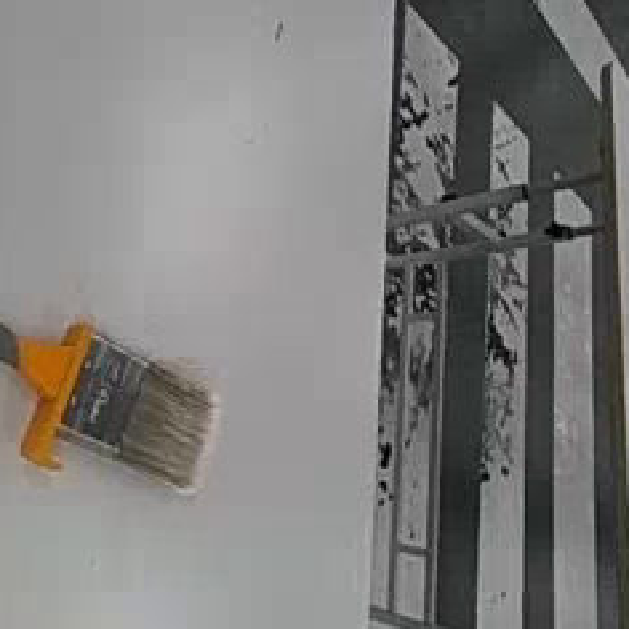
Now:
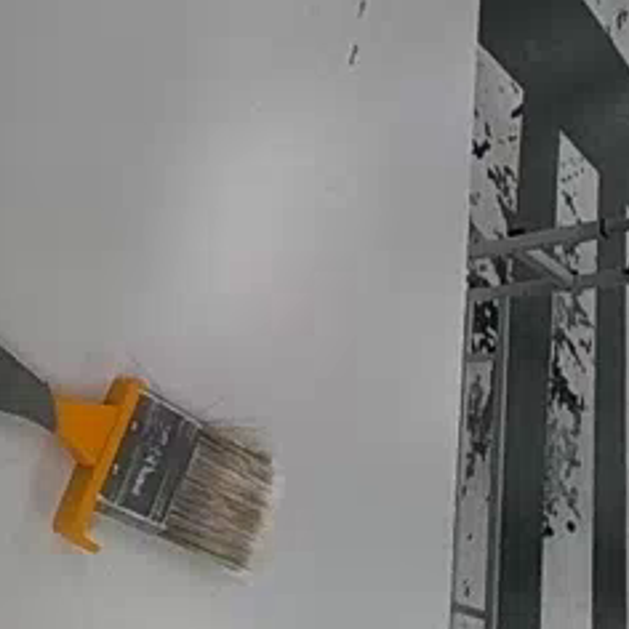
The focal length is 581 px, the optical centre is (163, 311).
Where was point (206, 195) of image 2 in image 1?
[146, 164]
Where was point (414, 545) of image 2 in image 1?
[340, 469]
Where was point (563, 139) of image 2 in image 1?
[496, 109]
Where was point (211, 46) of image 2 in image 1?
[147, 27]
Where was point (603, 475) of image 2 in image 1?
[533, 422]
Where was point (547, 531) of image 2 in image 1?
[484, 477]
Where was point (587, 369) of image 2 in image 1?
[519, 325]
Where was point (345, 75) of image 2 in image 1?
[271, 52]
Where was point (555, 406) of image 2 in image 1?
[491, 361]
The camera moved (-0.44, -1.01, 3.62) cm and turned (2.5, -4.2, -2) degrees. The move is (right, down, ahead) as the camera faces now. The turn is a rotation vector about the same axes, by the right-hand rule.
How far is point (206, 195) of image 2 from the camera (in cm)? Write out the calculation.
Same point in image 1: (146, 164)
Lens distortion: small
Corrected for the turn = (146, 164) rotated by (-2.5, 4.2, 2) degrees = (193, 191)
Disparity in x = 193 - 206 = -13 px
Pixels from centre = 193 - 163 = 30 px
Depth = (focal length * move right - pixels from centre * move ahead) / disparity = (581 * (-0.44) - 30 * 3.62) / (-13) = (-255.64 - 108.6) / (-13) = -364.24 / (-13) = 28.0 cm
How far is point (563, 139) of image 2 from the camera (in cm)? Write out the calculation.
Same point in image 1: (496, 109)
Lens distortion: small
Corrected for the turn = (496, 109) rotated by (-2.5, 4.2, 2) degrees = (557, 141)
Disparity in x = 557 - 563 = -6 px, too small to triangulate
Estimated depth ~ 243.8 cm
